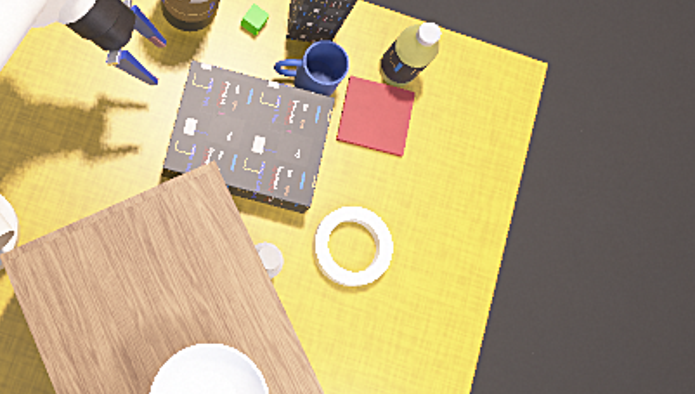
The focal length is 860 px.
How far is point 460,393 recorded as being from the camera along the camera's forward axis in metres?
1.26

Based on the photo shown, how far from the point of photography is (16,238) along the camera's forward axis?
1.12m

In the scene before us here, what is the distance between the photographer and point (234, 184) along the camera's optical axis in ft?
3.86

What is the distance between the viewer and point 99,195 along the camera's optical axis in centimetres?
118.7

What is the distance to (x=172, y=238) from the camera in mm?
975

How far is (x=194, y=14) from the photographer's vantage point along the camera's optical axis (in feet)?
3.93

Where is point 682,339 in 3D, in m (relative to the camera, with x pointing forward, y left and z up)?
(2.400, -0.843, -0.359)

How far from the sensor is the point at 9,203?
3.690 feet

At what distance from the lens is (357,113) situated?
1290 mm

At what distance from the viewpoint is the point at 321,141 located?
121.8 cm
